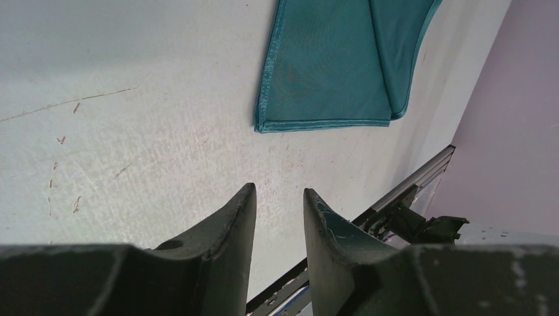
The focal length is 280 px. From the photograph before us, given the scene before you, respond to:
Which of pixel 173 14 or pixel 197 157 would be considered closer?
pixel 173 14

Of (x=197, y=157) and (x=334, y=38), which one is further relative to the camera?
(x=334, y=38)

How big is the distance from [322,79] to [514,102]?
0.61 m

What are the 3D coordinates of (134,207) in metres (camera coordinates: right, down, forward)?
(-0.103, 0.034, 0.197)

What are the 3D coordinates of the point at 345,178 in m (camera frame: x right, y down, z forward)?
(0.091, 0.028, 0.403)

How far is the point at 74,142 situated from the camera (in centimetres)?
15.4

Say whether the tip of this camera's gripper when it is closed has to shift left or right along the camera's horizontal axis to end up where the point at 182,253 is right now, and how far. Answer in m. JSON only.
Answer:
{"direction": "left", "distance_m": 0.021}

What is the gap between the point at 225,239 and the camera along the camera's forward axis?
0.08 meters

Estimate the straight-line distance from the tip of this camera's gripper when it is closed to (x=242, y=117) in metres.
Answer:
0.10

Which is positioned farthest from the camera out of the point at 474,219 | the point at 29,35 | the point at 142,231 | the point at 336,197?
the point at 474,219

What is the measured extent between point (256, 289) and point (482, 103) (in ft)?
2.23

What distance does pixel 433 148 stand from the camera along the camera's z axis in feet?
2.10

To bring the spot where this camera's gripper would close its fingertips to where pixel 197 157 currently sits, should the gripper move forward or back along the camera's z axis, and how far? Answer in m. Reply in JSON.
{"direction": "forward", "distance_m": 0.065}

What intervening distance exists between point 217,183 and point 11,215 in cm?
12.8

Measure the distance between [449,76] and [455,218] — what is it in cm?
27.0

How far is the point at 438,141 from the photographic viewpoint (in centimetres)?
64.7

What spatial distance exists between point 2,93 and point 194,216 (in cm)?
14.7

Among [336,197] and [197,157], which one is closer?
[197,157]

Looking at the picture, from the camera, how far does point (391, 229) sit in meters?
0.60

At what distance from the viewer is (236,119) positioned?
223 mm

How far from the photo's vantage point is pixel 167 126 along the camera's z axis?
0.19 m

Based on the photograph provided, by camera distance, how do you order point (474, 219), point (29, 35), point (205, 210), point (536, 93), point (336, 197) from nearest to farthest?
point (29, 35) < point (205, 210) < point (336, 197) < point (536, 93) < point (474, 219)

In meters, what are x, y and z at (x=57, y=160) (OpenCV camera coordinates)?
(-0.121, 0.001, 0.153)

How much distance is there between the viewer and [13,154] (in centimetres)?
13.9

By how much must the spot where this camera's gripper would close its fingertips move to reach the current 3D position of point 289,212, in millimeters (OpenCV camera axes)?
(12, 46, 192)

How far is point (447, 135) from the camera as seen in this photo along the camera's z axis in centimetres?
67.0

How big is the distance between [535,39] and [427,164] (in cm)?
32.1
